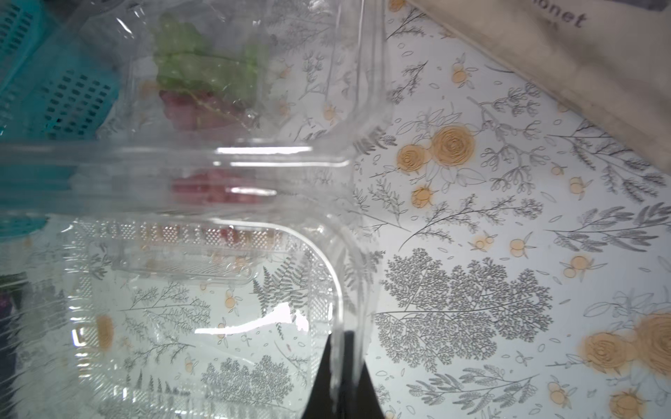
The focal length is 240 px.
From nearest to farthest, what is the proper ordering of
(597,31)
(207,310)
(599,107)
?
1. (597,31)
2. (599,107)
3. (207,310)

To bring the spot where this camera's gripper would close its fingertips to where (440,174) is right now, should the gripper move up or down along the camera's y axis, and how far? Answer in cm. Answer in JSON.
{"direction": "up", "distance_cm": 8.5}

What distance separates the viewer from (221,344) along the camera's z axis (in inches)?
11.13

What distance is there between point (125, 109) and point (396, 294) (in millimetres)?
446

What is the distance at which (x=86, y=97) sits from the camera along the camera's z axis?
12.83 inches

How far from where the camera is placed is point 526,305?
209 millimetres

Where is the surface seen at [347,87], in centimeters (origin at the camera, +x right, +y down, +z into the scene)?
(1.0, -13.1, 26.6)

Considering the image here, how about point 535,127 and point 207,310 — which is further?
point 207,310

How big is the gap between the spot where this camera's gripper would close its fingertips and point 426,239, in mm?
166

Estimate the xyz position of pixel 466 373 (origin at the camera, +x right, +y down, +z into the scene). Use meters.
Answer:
(0.118, 0.139, 0.217)

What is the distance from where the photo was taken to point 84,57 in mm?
302

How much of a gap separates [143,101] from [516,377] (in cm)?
53.9

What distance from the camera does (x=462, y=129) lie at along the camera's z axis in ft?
0.766

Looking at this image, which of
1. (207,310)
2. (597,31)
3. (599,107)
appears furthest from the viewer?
(207,310)

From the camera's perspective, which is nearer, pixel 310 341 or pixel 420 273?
pixel 420 273

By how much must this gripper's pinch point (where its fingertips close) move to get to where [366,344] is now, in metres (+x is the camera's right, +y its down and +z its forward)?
(0.028, 0.077, 0.146)

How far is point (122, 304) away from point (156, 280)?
0.069 m

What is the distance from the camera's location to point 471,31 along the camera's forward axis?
0.777 ft

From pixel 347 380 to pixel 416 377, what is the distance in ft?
0.645

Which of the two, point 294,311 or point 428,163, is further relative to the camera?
point 294,311

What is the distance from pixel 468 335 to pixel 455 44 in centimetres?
26.8

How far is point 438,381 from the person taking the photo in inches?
8.74

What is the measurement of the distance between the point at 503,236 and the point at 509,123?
0.330ft

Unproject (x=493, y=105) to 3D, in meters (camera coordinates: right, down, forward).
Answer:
(0.151, -0.096, 0.228)

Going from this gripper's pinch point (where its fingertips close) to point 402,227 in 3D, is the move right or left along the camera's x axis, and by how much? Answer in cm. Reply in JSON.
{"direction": "right", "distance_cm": 6.5}

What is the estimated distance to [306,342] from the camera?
0.841 feet

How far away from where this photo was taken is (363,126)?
25.8cm
